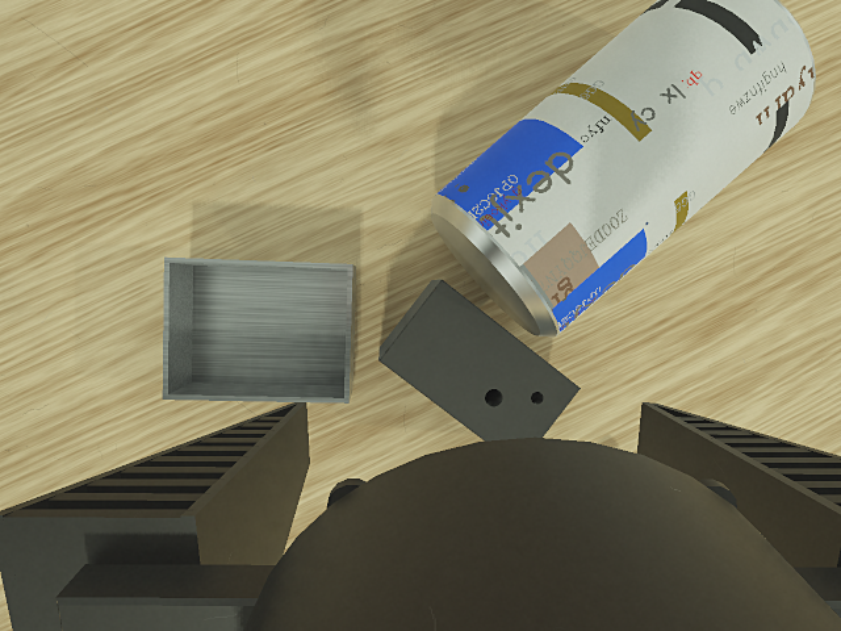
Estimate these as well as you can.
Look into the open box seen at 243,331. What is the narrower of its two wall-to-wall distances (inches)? Approx. 1.9 inches
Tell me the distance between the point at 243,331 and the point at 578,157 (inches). Approx. 5.7 inches
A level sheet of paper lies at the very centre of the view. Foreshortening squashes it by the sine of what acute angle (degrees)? Approx. 85°
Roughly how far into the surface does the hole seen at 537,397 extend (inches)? Approx. 0.3 inches
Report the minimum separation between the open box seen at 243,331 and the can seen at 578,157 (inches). Approx. 1.3 inches
